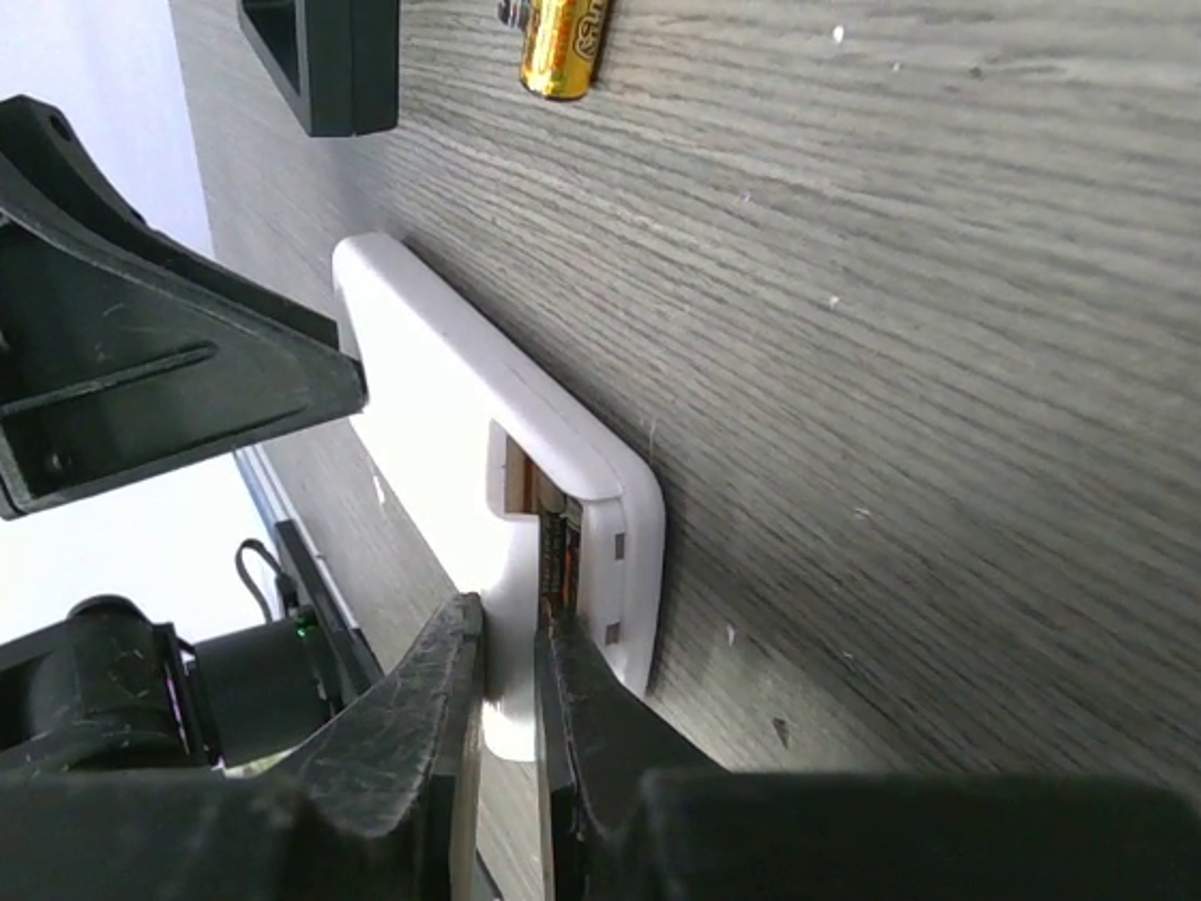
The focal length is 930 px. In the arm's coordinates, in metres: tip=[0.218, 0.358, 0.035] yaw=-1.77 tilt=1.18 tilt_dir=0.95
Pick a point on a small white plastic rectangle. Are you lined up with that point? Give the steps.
Small white plastic rectangle: pixel (460, 391)
Going straight down, the gripper lands at: (640, 590)
Error right in the image ≈ -0.041 m
Error up in the image ≈ 0.024 m
Image right, in the arm's axes = (cos(yaw), sin(yaw)) = (cos(-1.77), sin(-1.77)) = (-0.198, -0.980)
Image up, in the arm's axes = (-sin(yaw), cos(yaw)) = (0.980, -0.198)
Move = error right × image right + error up × image up = -0.041 × (-0.198, -0.980) + 0.024 × (0.980, -0.198) = (0.032, 0.035) m
Goal = tip + move = (0.218, 0.358) + (0.032, 0.035) = (0.250, 0.393) m
Distance to move = √(0.032² + 0.035²) = 0.047 m
Lined up (within 0.02 m)? 0.047 ≥ 0.02, so no
